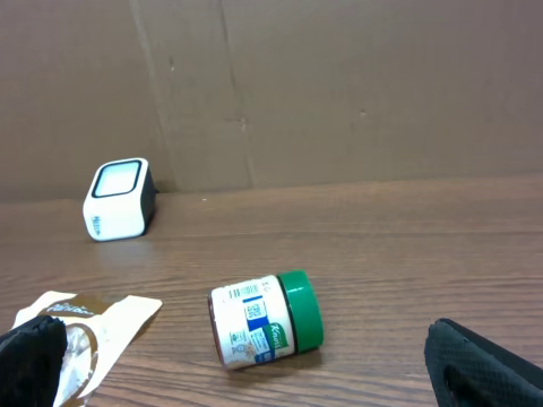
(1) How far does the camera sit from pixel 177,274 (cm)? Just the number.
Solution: 44.9
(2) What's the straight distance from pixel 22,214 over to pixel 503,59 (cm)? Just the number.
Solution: 85.5
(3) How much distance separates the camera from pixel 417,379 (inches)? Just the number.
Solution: 11.2
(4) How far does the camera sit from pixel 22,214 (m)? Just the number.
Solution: 0.696
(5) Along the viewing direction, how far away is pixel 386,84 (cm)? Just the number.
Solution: 54.3
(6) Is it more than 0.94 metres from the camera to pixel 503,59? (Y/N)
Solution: N
